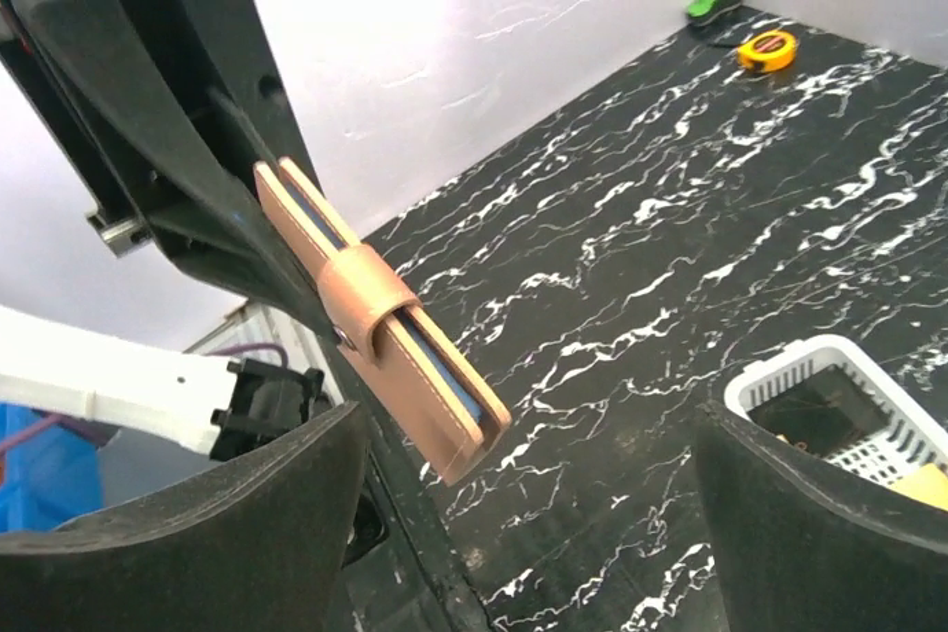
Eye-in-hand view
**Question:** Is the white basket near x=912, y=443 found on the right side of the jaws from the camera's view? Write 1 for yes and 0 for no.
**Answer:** 1

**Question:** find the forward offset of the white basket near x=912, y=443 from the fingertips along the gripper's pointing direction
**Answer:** 12.5 centimetres

